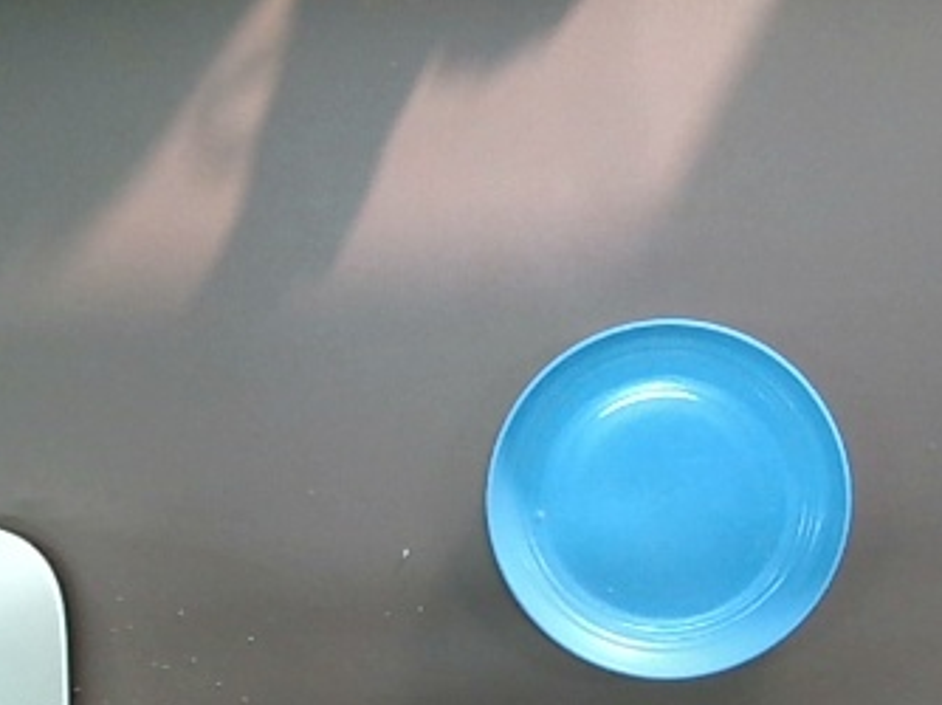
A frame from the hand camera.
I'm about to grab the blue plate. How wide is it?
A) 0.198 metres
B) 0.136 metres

A

